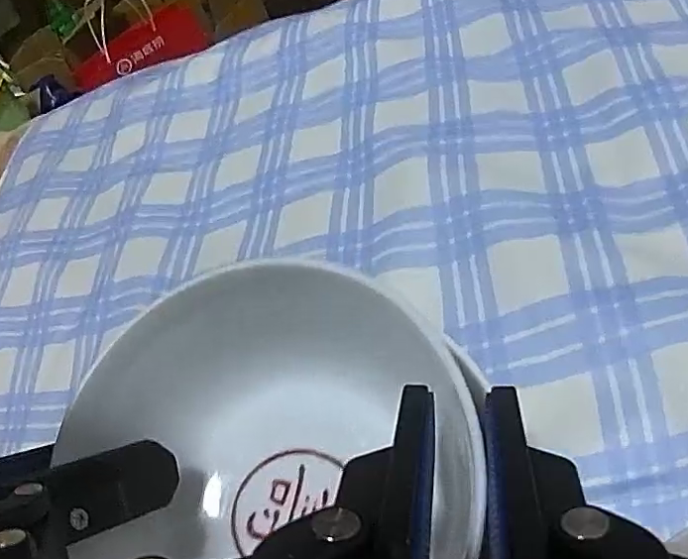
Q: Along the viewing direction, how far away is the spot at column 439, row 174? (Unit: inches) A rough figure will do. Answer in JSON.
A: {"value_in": 11}
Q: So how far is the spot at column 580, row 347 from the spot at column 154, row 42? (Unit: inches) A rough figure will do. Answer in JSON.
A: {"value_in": 37}
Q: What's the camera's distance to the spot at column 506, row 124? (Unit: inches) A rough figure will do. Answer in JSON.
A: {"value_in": 11}
